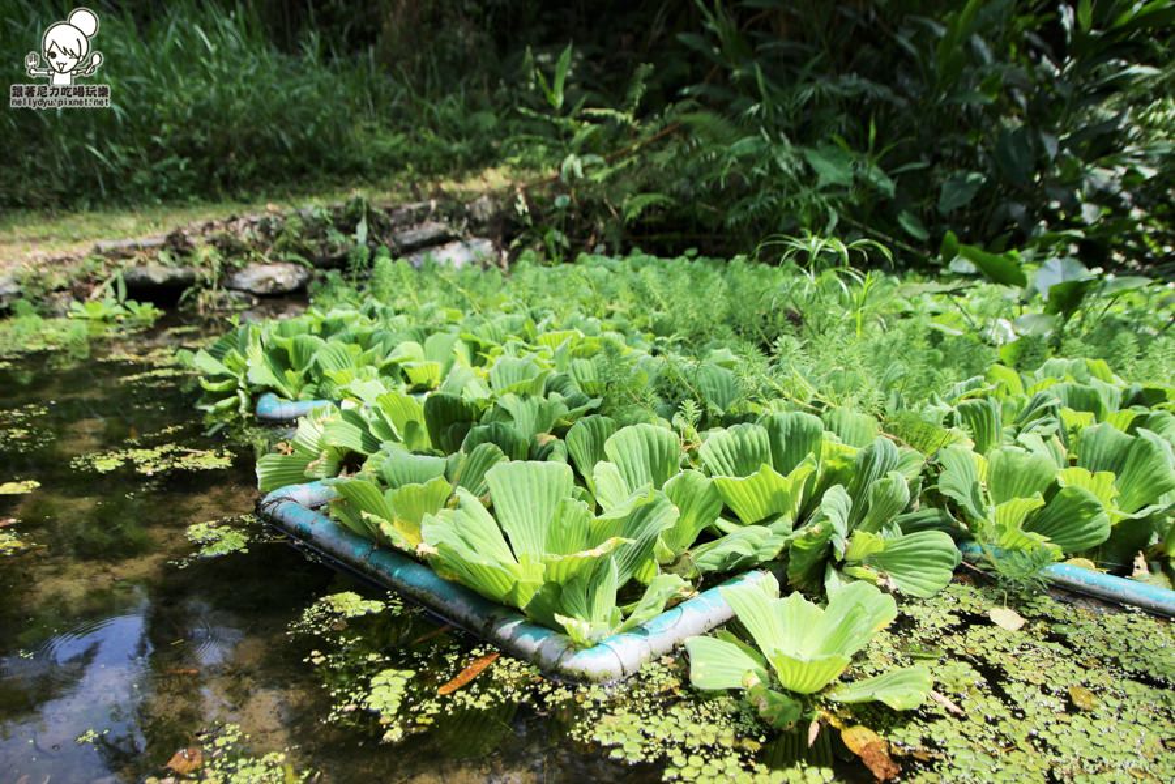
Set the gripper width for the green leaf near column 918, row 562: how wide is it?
Roughly 0.07 m.
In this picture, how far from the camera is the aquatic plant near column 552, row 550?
Roughly 1.23 m.
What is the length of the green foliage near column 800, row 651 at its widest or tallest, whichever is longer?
Roughly 0.24 m.
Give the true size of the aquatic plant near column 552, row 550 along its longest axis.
Roughly 0.28 m.
